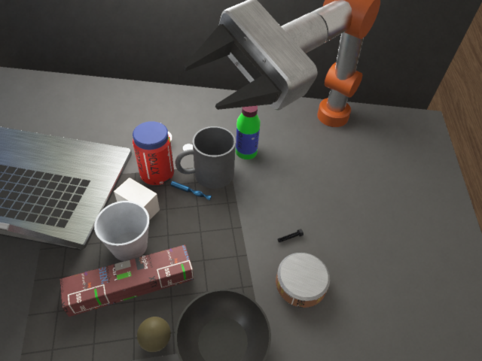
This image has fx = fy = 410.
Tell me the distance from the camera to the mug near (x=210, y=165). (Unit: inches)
29.6 in
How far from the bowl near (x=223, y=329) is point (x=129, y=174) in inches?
14.4 in
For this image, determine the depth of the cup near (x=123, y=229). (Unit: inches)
28.2 in
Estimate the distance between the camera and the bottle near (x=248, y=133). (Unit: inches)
31.5 in
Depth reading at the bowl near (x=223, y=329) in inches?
24.5 in
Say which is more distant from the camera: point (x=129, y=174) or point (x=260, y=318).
point (x=129, y=174)
